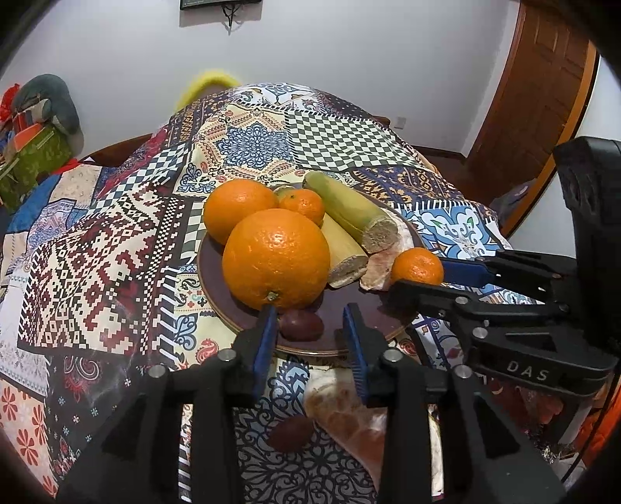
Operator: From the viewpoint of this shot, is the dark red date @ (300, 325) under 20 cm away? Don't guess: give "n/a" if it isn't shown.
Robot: Yes
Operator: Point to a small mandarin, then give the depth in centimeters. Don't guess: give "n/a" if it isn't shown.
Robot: (303, 205), 16.4 cm
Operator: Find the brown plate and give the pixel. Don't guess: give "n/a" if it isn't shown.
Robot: (217, 294)
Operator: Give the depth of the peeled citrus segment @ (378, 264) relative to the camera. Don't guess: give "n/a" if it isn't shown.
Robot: That's 18.2 cm.
